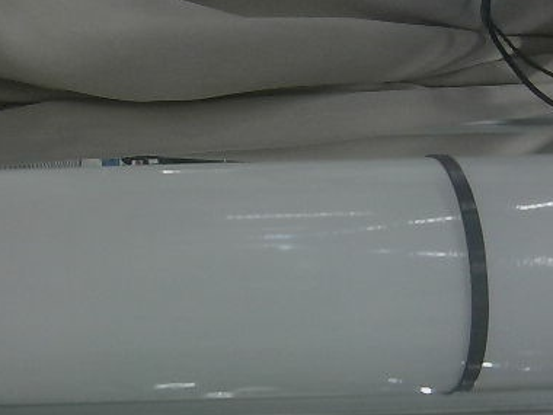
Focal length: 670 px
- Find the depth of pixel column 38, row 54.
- Around 58.9 cm.
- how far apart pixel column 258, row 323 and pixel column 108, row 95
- Around 40.1 cm.
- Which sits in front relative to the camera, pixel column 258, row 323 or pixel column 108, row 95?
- Pixel column 258, row 323.
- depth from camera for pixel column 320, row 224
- Around 29.6 cm.
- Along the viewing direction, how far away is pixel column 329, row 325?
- Around 29.2 cm.
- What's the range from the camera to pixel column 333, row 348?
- Around 29.6 cm.
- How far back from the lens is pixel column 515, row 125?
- Around 70.9 cm.
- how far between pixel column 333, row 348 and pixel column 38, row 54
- Around 42.6 cm.
